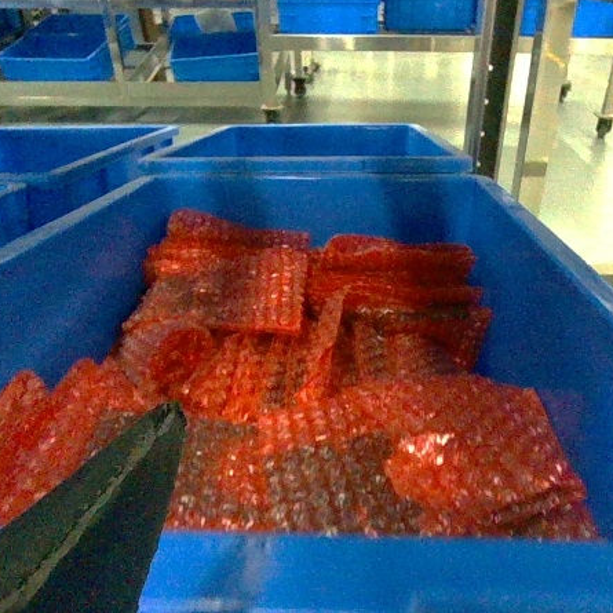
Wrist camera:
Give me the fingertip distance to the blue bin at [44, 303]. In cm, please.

32.7 cm.

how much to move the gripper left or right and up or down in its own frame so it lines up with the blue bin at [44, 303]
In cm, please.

21.1 cm left, then 11.2 cm down.

